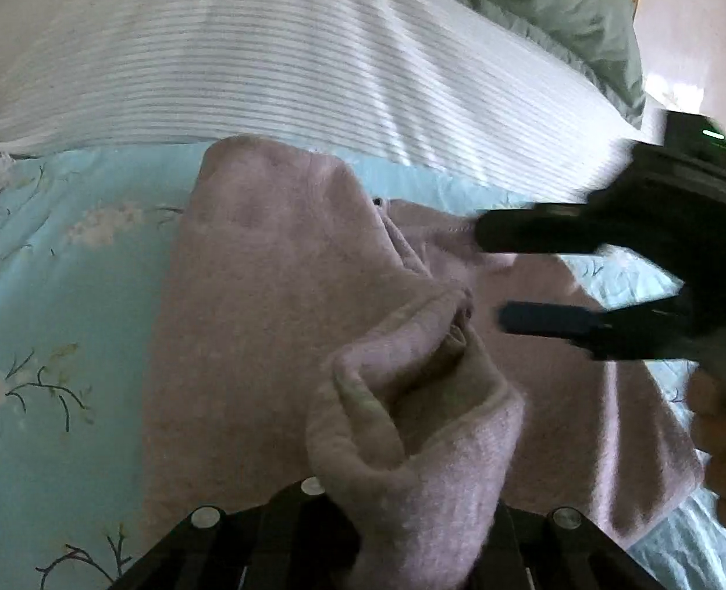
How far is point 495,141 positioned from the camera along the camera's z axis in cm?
43.7

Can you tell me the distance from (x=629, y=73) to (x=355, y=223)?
0.592 metres

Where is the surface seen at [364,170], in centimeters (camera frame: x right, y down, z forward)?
(0.0, -14.0, 38.4)

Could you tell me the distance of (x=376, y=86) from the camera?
0.374 meters

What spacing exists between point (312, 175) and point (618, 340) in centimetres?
22.2

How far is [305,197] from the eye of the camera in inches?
9.06

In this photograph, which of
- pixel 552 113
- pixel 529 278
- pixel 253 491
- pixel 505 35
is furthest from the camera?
pixel 552 113

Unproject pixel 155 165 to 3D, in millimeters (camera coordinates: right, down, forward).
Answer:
(-213, -136, 306)

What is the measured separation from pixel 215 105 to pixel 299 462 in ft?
1.295

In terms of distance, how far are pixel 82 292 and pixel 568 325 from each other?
0.960 feet

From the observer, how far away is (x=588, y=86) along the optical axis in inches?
16.71

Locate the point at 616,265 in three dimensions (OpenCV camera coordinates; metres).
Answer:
(0.305, -0.042, 0.353)

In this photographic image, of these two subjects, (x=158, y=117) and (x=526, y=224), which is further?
(x=158, y=117)

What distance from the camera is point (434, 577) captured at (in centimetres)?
5.4

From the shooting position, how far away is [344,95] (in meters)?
0.374

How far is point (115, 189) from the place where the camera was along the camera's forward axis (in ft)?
0.882

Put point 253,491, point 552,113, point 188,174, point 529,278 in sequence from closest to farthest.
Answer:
point 253,491, point 529,278, point 188,174, point 552,113

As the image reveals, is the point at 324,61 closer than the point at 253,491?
No

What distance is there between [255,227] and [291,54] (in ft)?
0.883

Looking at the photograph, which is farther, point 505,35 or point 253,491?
point 505,35

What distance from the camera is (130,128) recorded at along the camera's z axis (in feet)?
1.098

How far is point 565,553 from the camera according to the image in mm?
50
